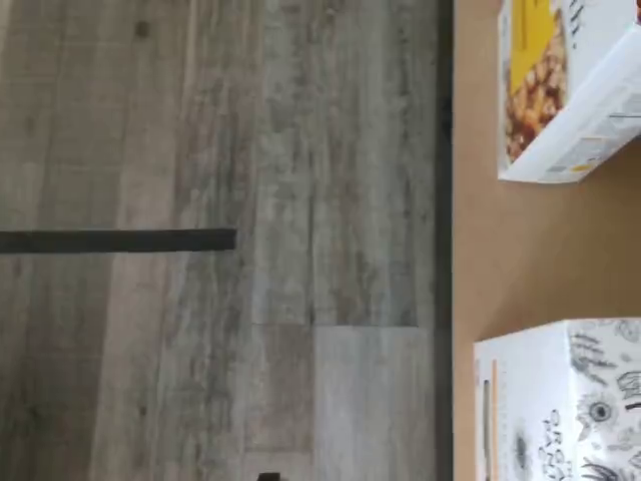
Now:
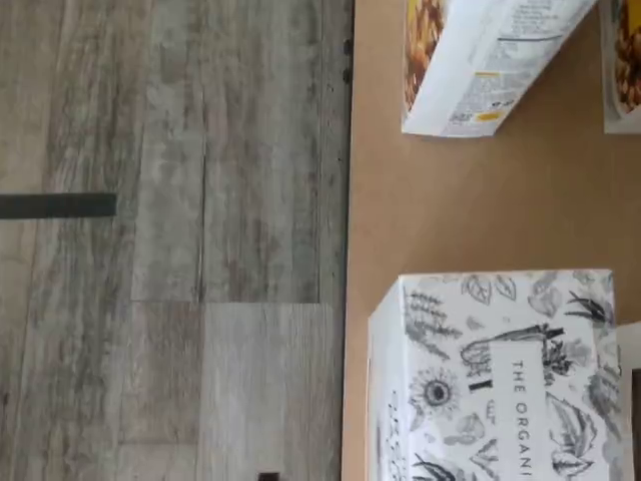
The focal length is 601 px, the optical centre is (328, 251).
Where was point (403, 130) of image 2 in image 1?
[499, 177]
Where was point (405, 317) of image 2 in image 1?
[570, 353]
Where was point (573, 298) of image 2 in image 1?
out of view
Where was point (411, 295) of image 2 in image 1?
[574, 335]
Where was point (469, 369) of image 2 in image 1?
[624, 393]
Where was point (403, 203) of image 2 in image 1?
[501, 242]
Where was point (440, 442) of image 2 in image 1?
[604, 449]
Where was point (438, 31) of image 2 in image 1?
[557, 108]
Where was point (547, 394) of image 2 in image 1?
out of view
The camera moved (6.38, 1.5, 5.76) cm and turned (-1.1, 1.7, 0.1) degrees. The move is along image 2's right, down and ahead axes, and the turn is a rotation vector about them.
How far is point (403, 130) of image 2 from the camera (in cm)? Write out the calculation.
Same point in image 1: (499, 177)
Lens distortion: small
Corrected for the turn = (499, 177) rotated by (1.1, -1.7, -0.1) degrees = (480, 166)
Shift in x = 480 - 403 = 77 px
Pixels from centre = 480 - 328 = 152 px
Depth = (focal length * move right - pixels from centre * move ahead) / shift = (601 * 6.38 - 152 * 5.76) / 77 = (3834.38 - 875.52) / 77 = 2958.86 / 77 = 38.4 cm
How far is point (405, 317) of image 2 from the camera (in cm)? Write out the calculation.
Same point in image 1: (570, 353)
Lens distortion: small
Corrected for the turn = (570, 353) rotated by (1.1, -1.7, -0.1) degrees = (549, 340)
Shift in x = 549 - 405 = 144 px
Pixels from centre = 549 - 328 = 221 px
Depth = (focal length * move right - pixels from centre * move ahead) / shift = (601 * 6.38 - 221 * 5.76) / 144 = (3834.38 - 1272.96) / 144 = 2561.42 / 144 = 17.8 cm
